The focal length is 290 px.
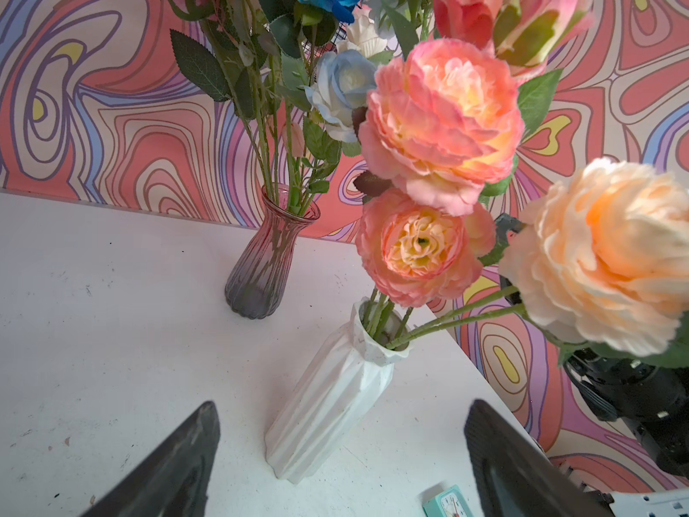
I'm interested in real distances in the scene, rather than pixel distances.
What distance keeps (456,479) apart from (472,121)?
558mm

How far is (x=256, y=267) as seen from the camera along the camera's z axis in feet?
1.582

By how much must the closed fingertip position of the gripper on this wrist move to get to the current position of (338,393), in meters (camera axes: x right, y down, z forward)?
(-0.005, 0.075, 0.195)

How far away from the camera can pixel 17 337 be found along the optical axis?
0.338m

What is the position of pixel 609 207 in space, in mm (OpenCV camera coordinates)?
(124, -22, 135)

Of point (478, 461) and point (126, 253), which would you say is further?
point (126, 253)

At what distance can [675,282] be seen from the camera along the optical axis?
4.75 inches

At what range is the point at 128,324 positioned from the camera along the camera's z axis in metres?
0.411

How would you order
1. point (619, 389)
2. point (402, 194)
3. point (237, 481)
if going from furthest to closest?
1. point (237, 481)
2. point (619, 389)
3. point (402, 194)

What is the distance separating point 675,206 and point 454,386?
62.6cm

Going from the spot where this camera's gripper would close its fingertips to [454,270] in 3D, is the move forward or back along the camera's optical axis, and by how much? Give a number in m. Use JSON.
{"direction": "forward", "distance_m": 0.070}

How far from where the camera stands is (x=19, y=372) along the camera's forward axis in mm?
316

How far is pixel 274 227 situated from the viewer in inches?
17.76

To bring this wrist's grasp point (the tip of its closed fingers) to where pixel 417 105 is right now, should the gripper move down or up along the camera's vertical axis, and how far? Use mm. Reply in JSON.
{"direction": "up", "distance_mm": 113}

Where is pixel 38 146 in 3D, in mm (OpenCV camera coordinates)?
(-521, -179, 486)

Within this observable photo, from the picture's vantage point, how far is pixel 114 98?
0.497m

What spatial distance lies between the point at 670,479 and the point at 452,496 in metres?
0.466

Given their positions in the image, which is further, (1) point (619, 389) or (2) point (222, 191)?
(2) point (222, 191)

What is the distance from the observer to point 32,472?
27.0 cm

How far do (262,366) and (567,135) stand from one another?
33.18 inches

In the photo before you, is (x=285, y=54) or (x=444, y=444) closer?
(x=285, y=54)

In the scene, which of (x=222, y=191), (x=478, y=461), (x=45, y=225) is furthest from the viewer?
(x=222, y=191)

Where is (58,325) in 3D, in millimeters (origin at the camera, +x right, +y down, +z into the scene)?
(-365, 80, 368)

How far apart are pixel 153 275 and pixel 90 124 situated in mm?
275

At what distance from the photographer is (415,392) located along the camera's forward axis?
59.4cm

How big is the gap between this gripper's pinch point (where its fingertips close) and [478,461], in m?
0.043

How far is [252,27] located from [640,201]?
325 millimetres
